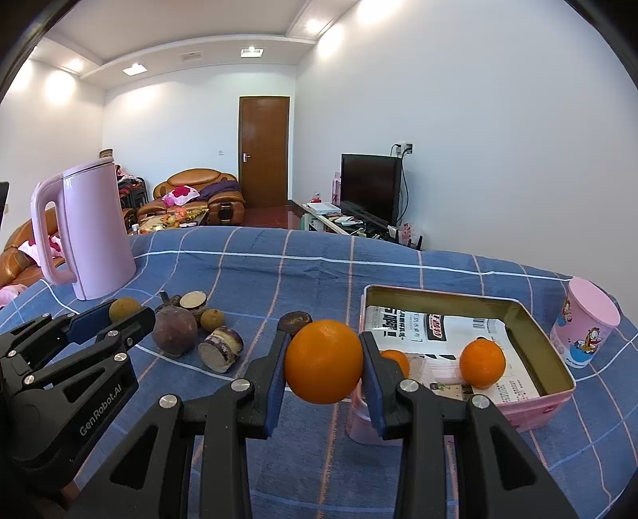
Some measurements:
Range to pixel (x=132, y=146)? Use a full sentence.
Measured from the camera, pixel (x=132, y=146) is 279.2 centimeters away.
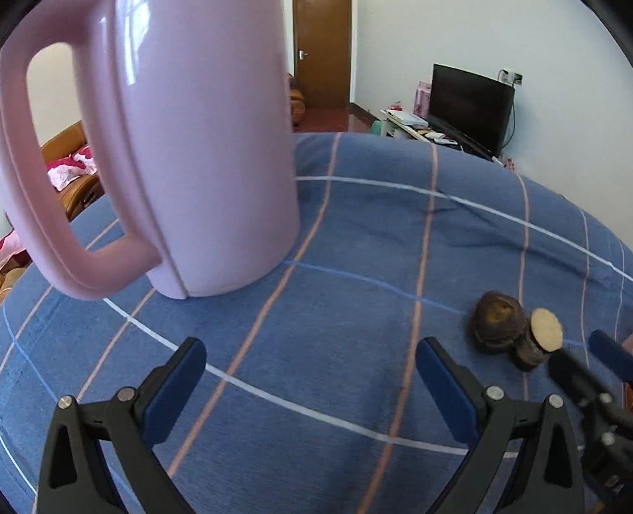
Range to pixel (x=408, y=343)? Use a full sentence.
Measured from the camera, pixel (x=408, y=343) is 13.2 centimeters away.
